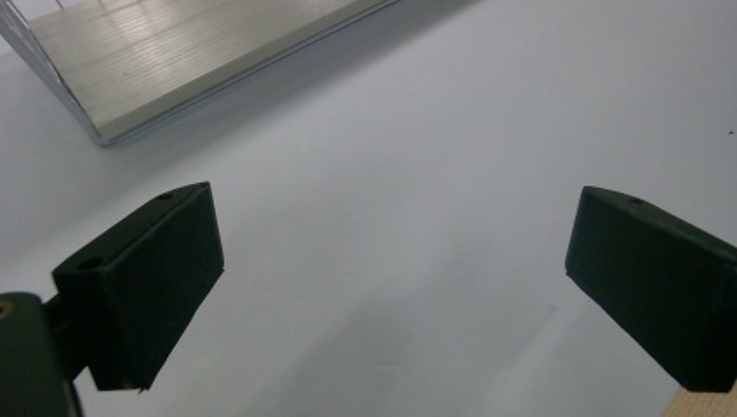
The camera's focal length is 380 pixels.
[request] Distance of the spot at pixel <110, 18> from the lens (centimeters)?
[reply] 26.4 cm.
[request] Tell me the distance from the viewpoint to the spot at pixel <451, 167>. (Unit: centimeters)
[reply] 19.2 cm from the camera.
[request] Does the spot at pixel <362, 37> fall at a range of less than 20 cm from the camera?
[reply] No
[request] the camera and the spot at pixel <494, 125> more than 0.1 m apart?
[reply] Yes
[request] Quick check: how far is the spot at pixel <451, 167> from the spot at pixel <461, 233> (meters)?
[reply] About 0.039 m.
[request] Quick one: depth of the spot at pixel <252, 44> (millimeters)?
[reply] Roughly 236 mm from the viewpoint.
